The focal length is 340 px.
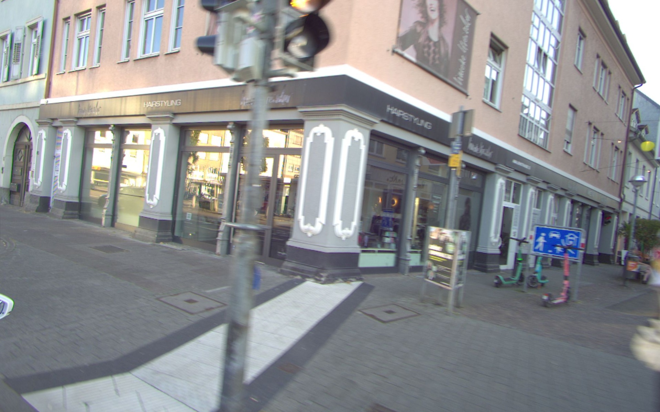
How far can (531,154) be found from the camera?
11.8 meters

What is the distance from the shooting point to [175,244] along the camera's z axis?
866 cm

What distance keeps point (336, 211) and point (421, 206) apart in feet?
11.9

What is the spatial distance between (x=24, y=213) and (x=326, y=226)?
40.1 feet

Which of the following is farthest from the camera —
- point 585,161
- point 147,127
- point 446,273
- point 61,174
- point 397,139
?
point 585,161

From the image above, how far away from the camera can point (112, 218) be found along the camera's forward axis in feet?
34.2

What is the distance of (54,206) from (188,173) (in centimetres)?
690

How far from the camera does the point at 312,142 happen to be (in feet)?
21.3

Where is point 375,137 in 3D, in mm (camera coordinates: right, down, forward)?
(958, -1628, 7327)

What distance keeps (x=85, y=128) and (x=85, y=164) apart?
114 cm

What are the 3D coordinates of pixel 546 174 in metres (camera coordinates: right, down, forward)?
(8.14, -1.49, 12.85)

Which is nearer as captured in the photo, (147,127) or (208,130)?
(208,130)

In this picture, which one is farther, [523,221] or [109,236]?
[523,221]

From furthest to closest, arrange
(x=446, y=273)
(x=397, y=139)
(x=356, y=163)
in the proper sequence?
(x=397, y=139) > (x=356, y=163) > (x=446, y=273)

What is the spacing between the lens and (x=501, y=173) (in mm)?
10614

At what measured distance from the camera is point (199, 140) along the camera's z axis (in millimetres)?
9510

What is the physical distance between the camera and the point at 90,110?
10625mm

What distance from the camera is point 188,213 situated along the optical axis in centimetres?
885

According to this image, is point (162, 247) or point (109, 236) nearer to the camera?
point (162, 247)

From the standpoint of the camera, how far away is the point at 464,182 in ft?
32.1

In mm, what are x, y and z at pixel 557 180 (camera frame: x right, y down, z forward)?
(9154, -1340, 13717)

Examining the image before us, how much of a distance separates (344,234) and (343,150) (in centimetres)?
154

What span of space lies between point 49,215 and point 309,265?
10757 millimetres
